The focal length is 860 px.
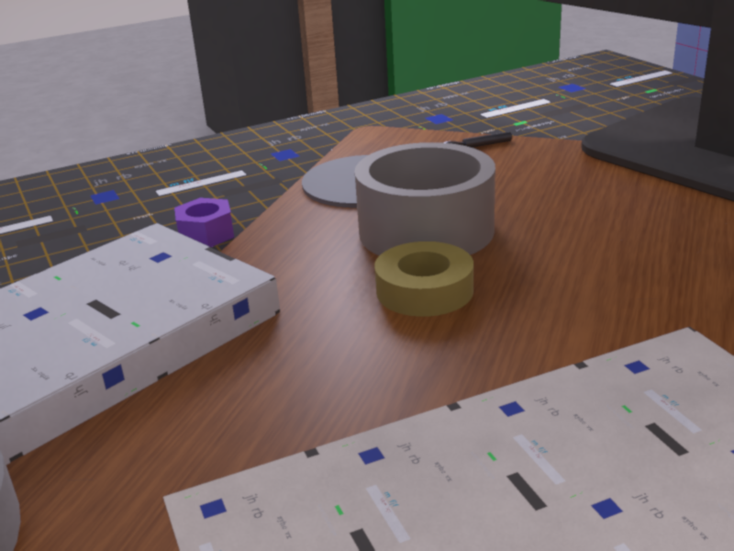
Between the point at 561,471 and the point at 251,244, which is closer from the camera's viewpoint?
the point at 561,471

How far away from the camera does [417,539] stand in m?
0.354

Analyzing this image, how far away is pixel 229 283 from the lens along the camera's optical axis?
504 mm

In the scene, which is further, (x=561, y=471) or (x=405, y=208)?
(x=405, y=208)

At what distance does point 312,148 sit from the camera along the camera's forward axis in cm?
76.8

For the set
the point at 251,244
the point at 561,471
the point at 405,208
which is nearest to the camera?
the point at 561,471

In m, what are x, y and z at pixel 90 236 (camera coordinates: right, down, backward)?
(-0.205, -0.029, -0.634)

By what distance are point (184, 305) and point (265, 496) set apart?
0.471ft

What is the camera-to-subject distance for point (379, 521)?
36.4cm

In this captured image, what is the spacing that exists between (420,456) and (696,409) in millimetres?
138

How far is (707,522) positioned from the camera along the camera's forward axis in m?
0.353

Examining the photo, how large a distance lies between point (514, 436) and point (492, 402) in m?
0.028

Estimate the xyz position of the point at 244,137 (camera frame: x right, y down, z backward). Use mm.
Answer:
(-115, -130, -804)

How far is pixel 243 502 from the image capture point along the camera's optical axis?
1.241ft

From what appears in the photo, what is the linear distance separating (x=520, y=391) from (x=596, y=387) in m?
0.039

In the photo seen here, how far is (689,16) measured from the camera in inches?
26.73

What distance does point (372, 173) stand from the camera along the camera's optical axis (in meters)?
0.597

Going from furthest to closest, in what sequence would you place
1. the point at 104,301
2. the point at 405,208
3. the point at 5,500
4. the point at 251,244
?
the point at 251,244 → the point at 405,208 → the point at 104,301 → the point at 5,500

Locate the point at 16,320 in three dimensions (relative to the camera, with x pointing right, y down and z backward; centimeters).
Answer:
(-19.7, 2.5, -48.1)

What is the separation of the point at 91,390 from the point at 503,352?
21.8 cm

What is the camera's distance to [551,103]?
838 mm

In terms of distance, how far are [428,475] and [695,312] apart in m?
0.204

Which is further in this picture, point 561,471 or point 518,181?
point 518,181
